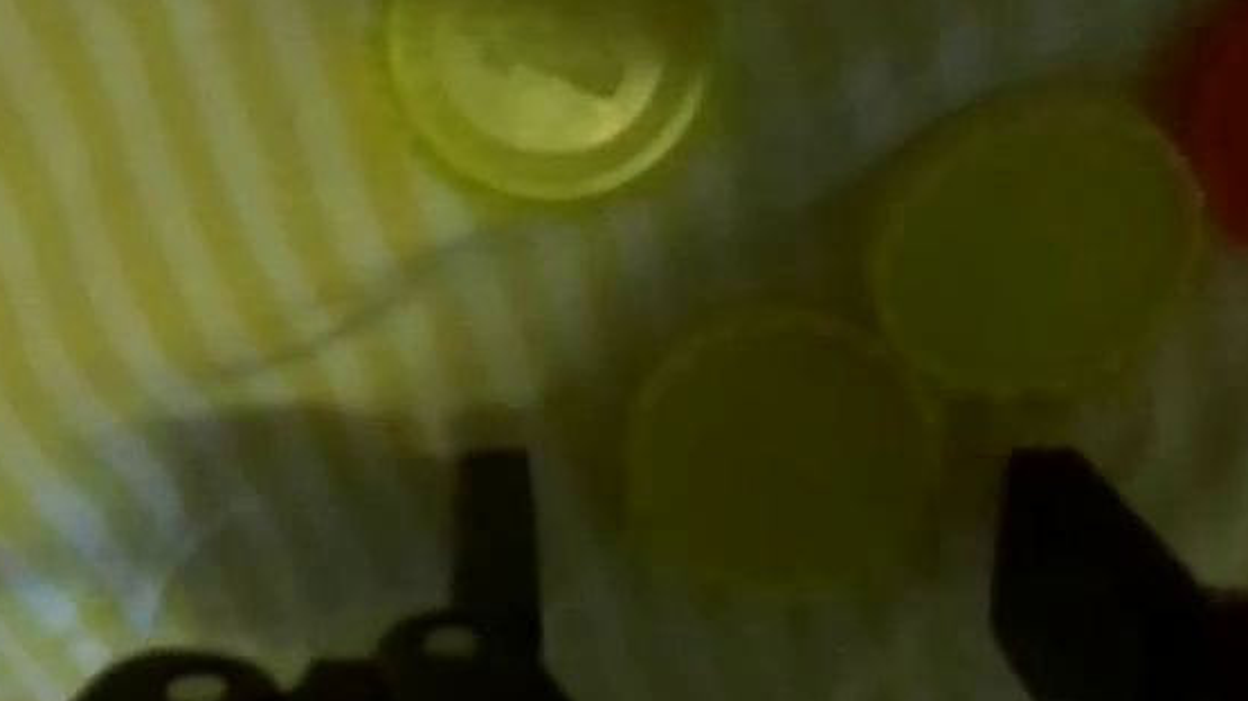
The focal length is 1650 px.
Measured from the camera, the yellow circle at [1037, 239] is 15.2 cm away.
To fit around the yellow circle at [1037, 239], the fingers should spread 3.0 cm.
